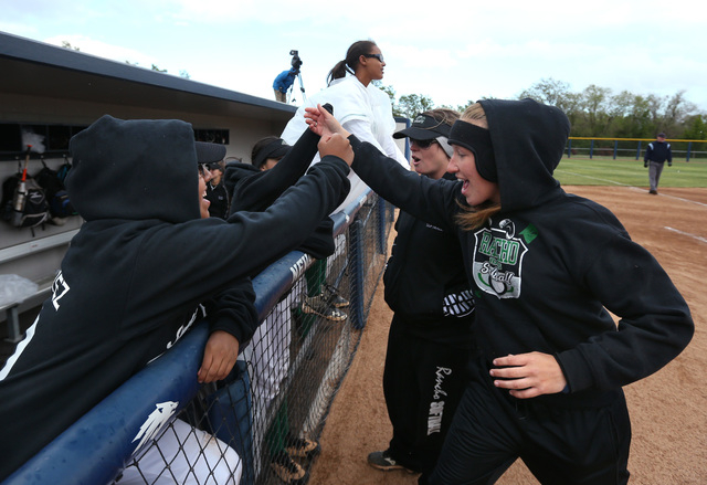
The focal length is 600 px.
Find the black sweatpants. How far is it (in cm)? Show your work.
Location: (421, 394)
Opposite edges: (419, 471), (421, 337)
Apparent size = sqrt((421 - 419)^2 + (471 - 337)^2) = 134 px
Actual size: about 56.4 cm
Depth = focal length * actual size / apparent size = 600 * 56.4 / 134 = 252.5 cm
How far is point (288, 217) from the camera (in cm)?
158.8
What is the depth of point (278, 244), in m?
1.560
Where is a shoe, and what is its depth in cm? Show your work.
Location: (386, 462)
Opposite edges: (368, 456), (417, 472)
Apparent size = sqrt((417 - 368)^2 + (472 - 456)^2) = 52 px
Actual size: about 23.4 cm
Depth = focal length * actual size / apparent size = 600 * 23.4 / 52 = 270.0 cm
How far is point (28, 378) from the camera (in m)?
1.338
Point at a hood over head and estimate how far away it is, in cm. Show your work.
Location: (135, 170)
Opposite edges: (72, 168), (197, 172)
Apparent size = sqrt((197 - 72)^2 + (172 - 168)^2) = 125 px
Actual size: about 31.3 cm
Depth = focal length * actual size / apparent size = 600 * 31.3 / 125 = 150.2 cm
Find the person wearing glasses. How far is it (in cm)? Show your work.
Location: (424, 317)
Opposite edges: (418, 470), (434, 112)
Apparent size = sqrt((434 - 418)^2 + (470 - 112)^2) = 358 px
Actual size: about 147.8 cm
Depth = focal length * actual size / apparent size = 600 * 147.8 / 358 = 247.7 cm
